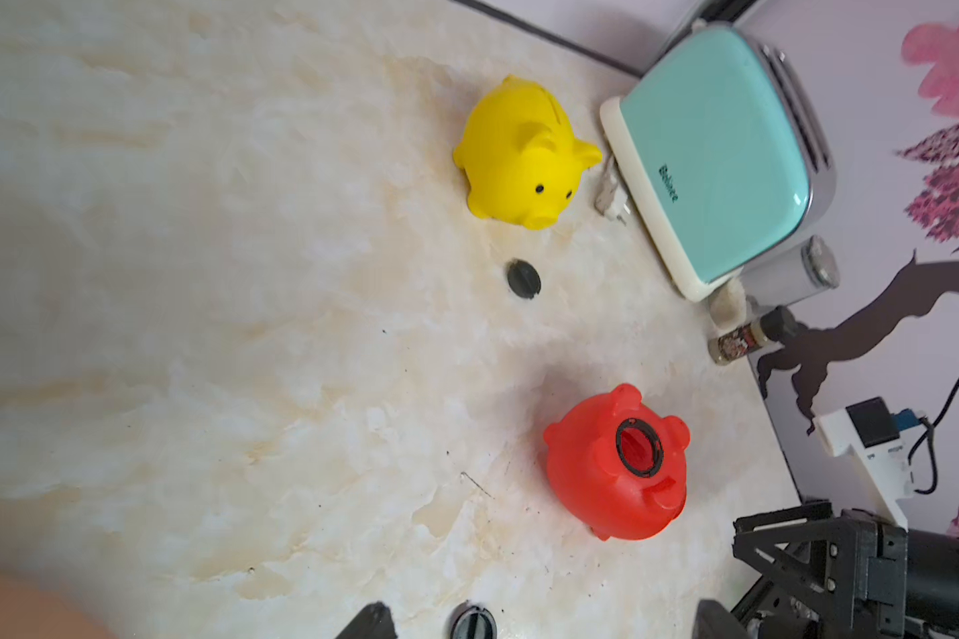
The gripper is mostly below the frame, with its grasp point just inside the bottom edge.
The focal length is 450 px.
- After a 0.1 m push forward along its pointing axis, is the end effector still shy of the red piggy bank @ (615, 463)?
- Yes.
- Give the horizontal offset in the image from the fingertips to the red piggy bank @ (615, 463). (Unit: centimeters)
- Right: 5.7 cm.
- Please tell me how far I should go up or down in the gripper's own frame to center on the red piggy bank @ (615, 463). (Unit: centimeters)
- Down: 11.2 cm.
